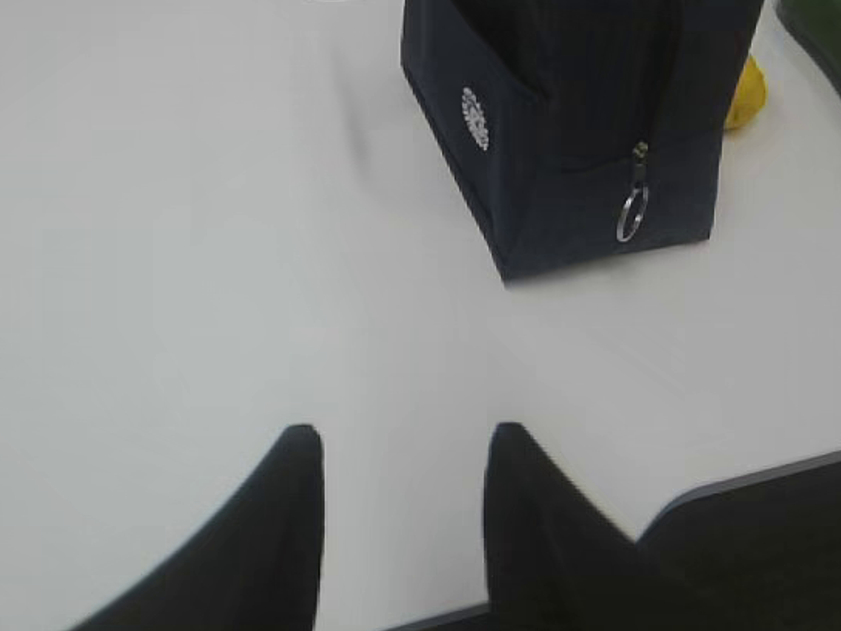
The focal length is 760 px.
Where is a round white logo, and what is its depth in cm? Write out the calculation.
Position in the image: (476, 118)
Opposite edges: (464, 87), (485, 150)
Size in pixels = √((485 - 464)² + (150 - 87)²) = 66 px
True size ≈ 3.5 cm
Distance from the camera = focal length · true size / size in pixels = 760 · 3.5 / 66 = 40.3 cm
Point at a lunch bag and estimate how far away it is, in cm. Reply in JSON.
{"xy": [574, 104], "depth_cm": 32.7}
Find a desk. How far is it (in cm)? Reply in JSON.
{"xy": [127, 242], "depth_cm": 47.3}
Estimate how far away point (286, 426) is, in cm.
38.7
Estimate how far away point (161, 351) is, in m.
0.422
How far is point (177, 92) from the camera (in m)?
0.557
